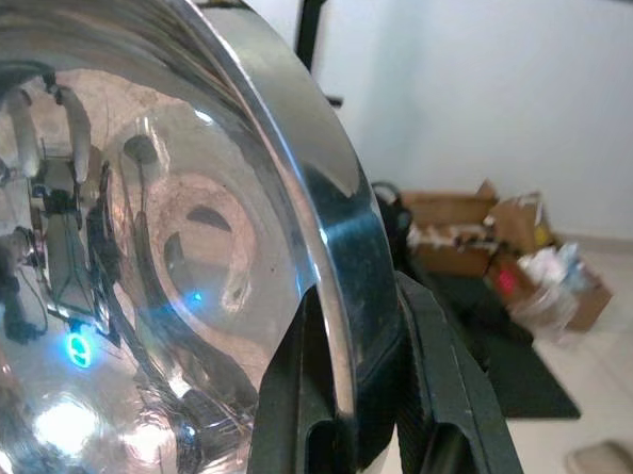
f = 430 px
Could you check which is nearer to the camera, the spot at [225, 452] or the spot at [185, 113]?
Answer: The spot at [185, 113].
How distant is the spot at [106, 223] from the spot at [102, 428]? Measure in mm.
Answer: 75 mm.
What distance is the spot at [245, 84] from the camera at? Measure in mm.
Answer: 58 mm.
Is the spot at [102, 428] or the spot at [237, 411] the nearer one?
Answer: The spot at [237, 411].
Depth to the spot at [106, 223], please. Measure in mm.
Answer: 139 mm.
